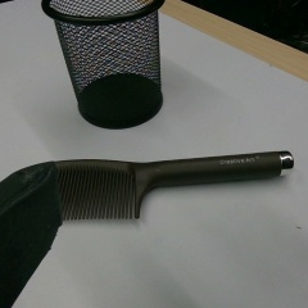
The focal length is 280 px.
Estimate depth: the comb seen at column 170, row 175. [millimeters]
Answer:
approx. 198 millimeters
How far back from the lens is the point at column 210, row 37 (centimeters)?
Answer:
approx. 36.9 centimeters
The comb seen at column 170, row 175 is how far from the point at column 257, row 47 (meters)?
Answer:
approx. 0.288 meters
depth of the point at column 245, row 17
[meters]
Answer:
approx. 1.516 meters
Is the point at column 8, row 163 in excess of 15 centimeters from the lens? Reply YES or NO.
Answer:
YES
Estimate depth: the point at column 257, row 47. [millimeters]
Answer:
approx. 388 millimeters
